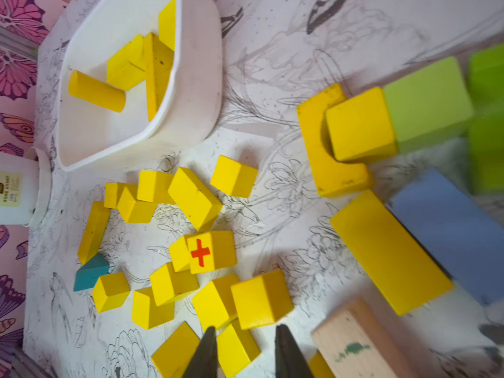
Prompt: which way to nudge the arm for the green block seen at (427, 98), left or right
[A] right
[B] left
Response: [A] right

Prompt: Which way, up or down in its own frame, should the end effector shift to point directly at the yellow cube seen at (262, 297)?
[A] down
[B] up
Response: [A] down

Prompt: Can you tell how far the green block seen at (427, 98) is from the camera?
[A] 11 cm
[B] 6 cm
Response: [A] 11 cm

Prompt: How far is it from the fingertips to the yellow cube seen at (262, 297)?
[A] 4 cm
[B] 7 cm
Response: [B] 7 cm

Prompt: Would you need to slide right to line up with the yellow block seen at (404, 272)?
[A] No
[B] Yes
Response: [B] Yes

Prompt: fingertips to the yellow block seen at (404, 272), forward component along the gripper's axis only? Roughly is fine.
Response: 4 cm

